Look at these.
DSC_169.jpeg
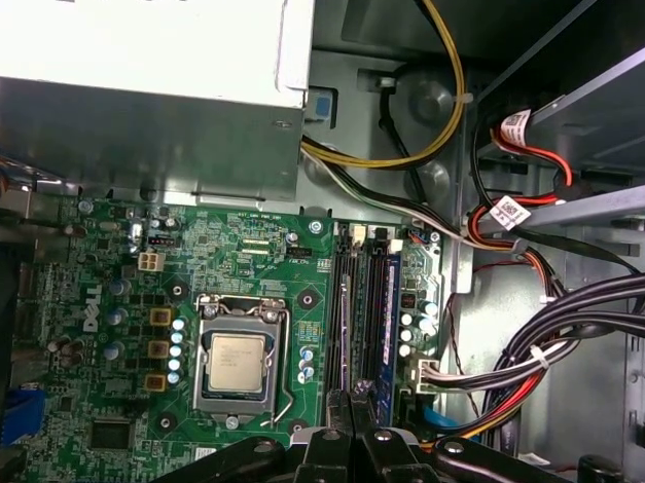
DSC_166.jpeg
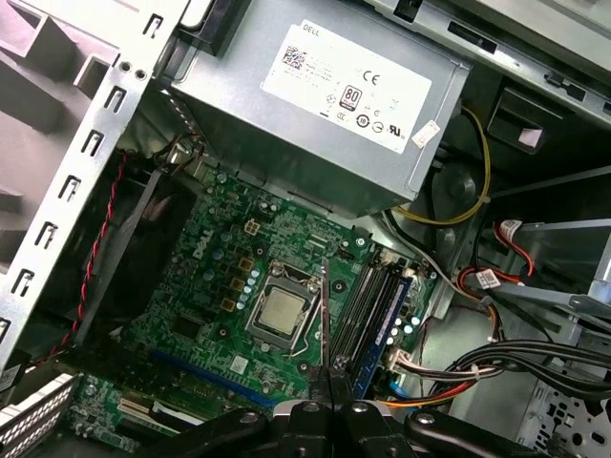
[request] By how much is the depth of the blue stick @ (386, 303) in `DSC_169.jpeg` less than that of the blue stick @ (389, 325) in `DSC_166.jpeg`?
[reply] 78 millimetres
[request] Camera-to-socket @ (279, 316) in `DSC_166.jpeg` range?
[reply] about 319 millimetres
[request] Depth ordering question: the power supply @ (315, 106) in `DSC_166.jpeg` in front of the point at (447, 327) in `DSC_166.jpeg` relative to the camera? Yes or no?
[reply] yes
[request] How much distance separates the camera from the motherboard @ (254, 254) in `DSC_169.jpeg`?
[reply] about 239 millimetres
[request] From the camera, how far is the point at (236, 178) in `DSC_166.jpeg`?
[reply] about 326 millimetres
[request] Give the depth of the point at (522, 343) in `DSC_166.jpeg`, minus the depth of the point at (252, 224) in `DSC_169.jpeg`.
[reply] 38 millimetres
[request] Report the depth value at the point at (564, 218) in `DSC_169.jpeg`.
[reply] about 158 millimetres
